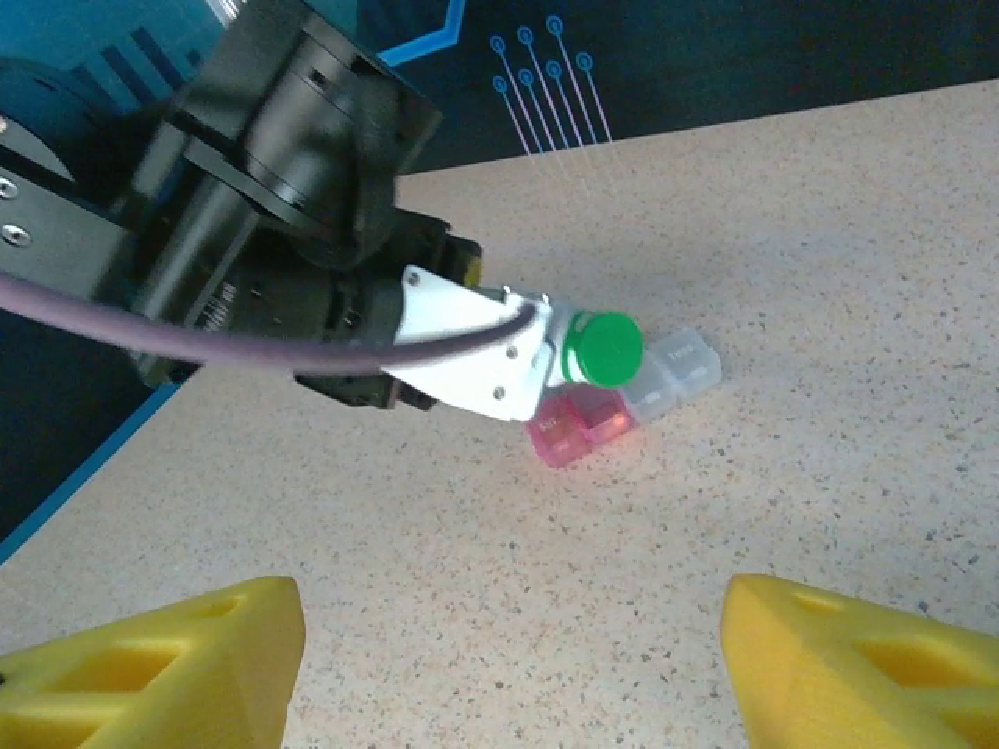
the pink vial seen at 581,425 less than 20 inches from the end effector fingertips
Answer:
Yes
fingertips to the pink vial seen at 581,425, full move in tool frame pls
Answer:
Right by 1.7 inches, down by 4.2 inches, forward by 9.3 inches
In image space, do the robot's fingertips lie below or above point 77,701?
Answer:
Above
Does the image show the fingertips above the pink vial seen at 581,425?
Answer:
No
